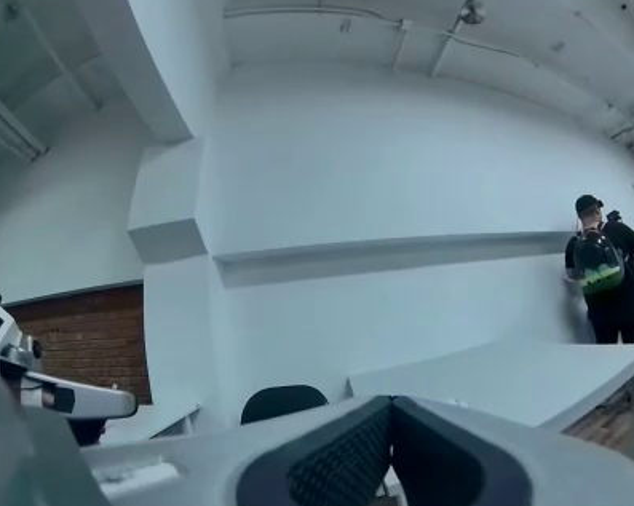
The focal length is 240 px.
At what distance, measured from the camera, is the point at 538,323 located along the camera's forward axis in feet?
3.872

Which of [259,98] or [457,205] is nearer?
[457,205]

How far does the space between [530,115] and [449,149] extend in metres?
1.332

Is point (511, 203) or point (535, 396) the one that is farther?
point (511, 203)

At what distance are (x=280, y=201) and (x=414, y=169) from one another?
0.835 meters

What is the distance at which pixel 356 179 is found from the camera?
1386 millimetres

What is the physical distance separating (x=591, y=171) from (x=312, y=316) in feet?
10.237

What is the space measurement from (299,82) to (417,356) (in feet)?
6.692

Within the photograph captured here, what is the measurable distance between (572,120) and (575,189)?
1265mm

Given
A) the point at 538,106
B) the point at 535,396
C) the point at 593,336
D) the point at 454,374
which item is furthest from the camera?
the point at 538,106

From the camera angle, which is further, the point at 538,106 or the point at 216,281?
the point at 538,106

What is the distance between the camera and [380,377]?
1033 millimetres

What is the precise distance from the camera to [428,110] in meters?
1.571

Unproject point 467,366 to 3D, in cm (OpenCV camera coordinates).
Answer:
(63.7, 50.7, 84.6)

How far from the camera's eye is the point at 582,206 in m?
1.035

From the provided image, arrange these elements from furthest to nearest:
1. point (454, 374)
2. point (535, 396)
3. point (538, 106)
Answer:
point (538, 106), point (454, 374), point (535, 396)

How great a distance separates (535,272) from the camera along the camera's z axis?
4.230ft

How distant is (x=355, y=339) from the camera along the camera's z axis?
4.133 feet

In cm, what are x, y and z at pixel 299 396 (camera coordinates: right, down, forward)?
(-10.9, 64.1, 101.1)

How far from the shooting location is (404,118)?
1.538 meters

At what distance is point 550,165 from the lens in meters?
1.434

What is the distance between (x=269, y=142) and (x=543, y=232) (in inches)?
79.61

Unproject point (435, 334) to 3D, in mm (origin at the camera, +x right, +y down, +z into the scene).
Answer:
(669, 479, 1229)
